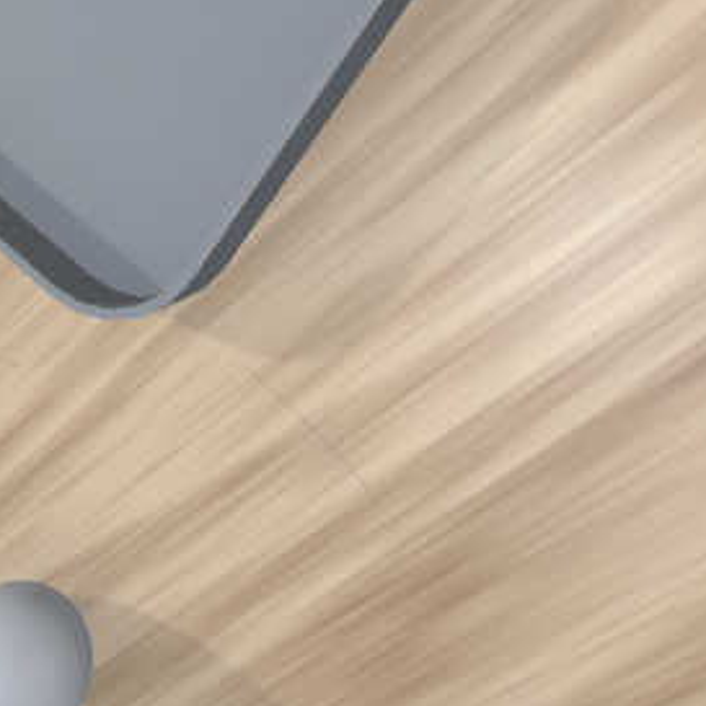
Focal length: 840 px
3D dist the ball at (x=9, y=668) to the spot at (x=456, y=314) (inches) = 5.5
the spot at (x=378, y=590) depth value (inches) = 8.8
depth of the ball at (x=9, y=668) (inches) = 8.4
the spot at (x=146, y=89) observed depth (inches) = 8.0
